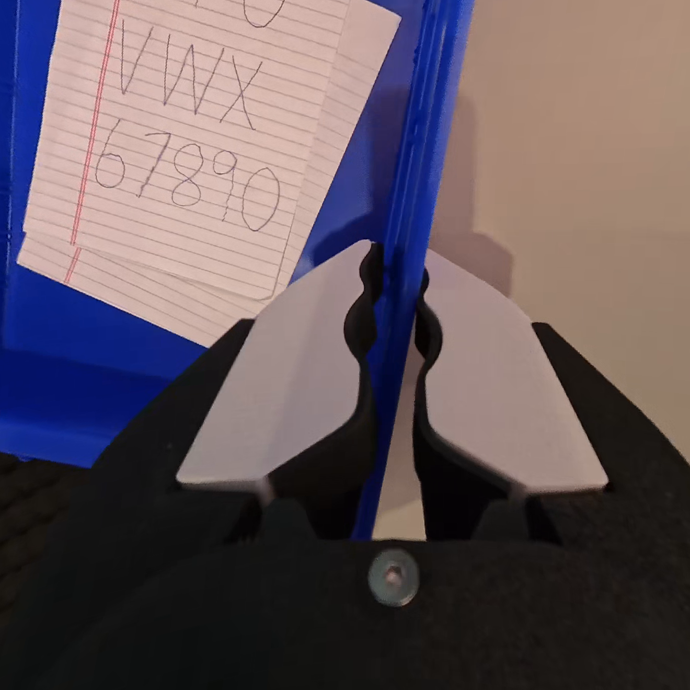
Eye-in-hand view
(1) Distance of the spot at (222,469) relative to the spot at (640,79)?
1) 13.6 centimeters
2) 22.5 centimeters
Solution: 2) 22.5 centimeters
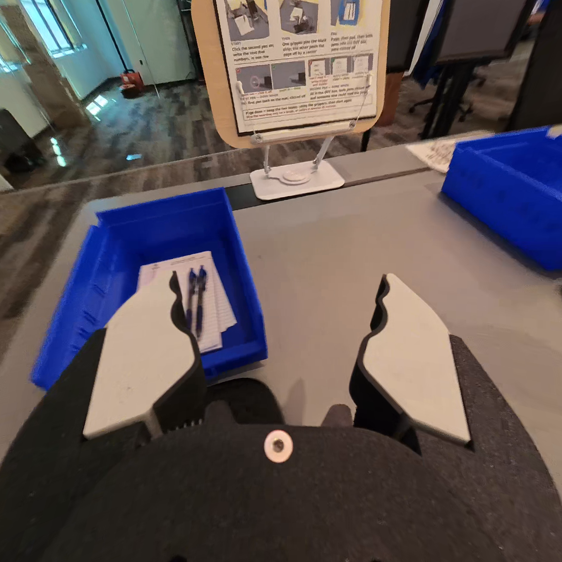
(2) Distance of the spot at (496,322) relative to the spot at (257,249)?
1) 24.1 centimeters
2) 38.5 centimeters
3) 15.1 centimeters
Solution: 2) 38.5 centimeters
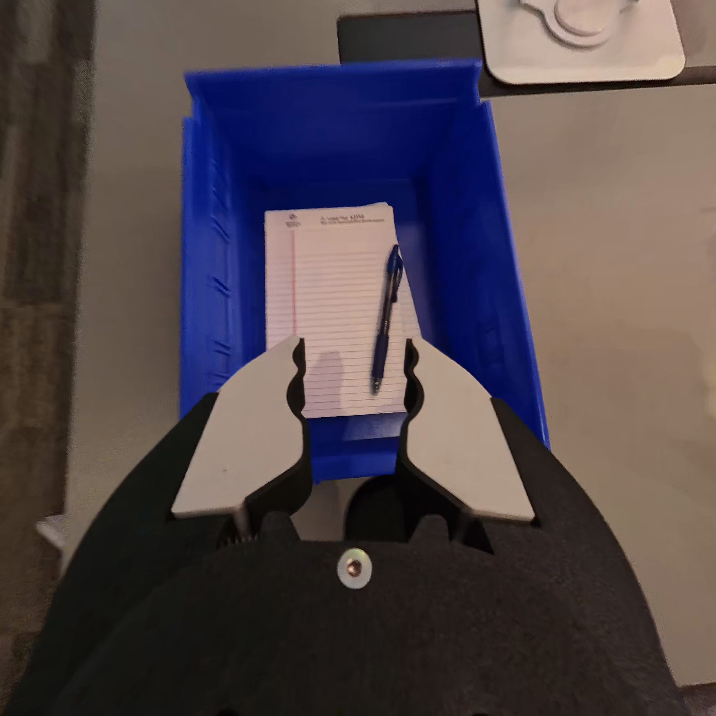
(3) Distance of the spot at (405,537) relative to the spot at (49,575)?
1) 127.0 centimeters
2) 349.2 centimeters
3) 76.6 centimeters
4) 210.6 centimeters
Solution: 1) 127.0 centimeters
